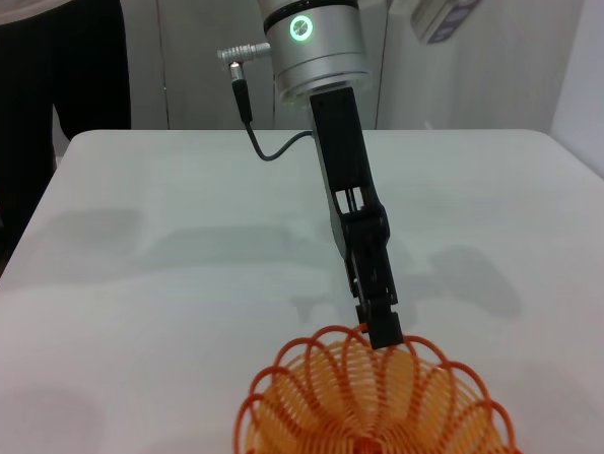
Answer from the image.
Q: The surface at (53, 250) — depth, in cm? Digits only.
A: 51.3
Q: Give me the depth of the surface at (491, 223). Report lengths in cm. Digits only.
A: 60.3
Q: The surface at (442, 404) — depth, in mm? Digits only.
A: 342
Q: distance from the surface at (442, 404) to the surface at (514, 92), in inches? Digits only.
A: 28.3
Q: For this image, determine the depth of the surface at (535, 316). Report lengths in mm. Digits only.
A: 482
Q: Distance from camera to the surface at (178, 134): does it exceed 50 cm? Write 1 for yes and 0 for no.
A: 1
